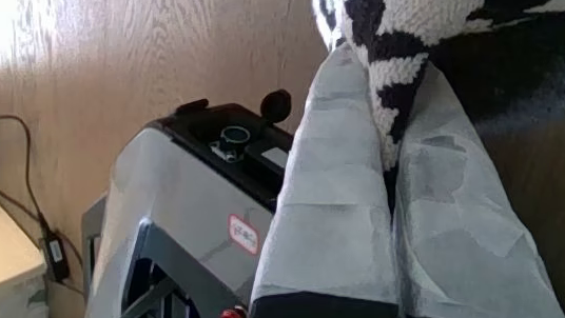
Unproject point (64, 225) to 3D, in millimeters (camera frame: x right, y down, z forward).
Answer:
(-445, 133, 1424)

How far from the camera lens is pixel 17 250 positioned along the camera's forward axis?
159.2 centimetres

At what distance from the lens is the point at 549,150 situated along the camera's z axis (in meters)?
0.58

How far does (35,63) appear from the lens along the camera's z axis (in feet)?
4.28

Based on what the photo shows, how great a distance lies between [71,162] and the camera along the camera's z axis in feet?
4.32

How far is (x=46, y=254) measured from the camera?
59.86 inches

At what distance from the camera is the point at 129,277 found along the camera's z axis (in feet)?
2.18

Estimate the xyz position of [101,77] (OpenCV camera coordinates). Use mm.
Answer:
(-299, -137, 1130)

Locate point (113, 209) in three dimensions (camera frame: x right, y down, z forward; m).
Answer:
(-0.160, 0.046, 0.658)

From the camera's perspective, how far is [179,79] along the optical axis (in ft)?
3.16

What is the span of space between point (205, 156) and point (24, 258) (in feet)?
3.94

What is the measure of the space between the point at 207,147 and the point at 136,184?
102 mm

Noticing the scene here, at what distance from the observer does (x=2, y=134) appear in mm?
1542

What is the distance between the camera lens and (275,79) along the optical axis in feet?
2.66
